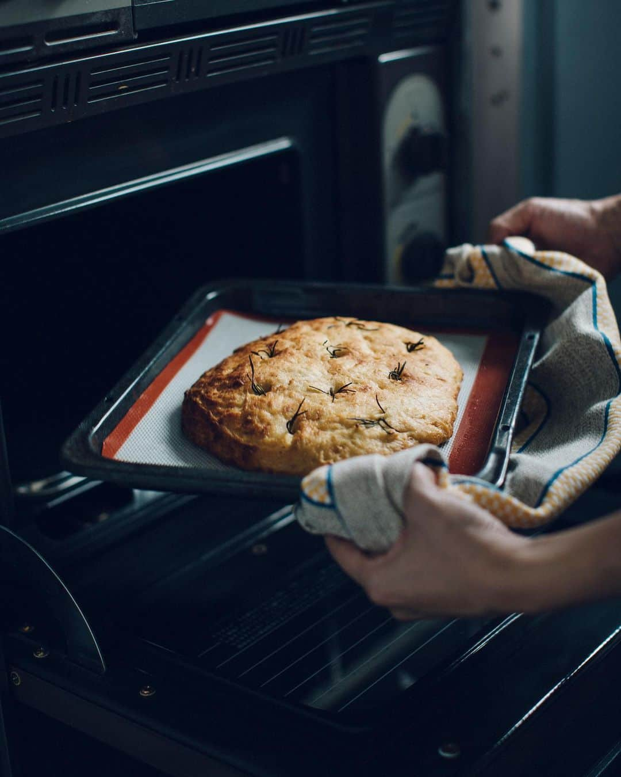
Which is the more faraway one, the focaccia bread or the baking tray?
Probably the baking tray.

Length of the baking tray (longest side), in centimetres?
Roughly 40.5 cm.

Report the longest visible dimension of the focaccia bread. Give it in centimetres.
20.5 cm.

Work out how far the rosemary sprig at pixel x=376, y=423 is from the camera's viewpoint. Give it in centimetres.
Depth: 93.7 cm.

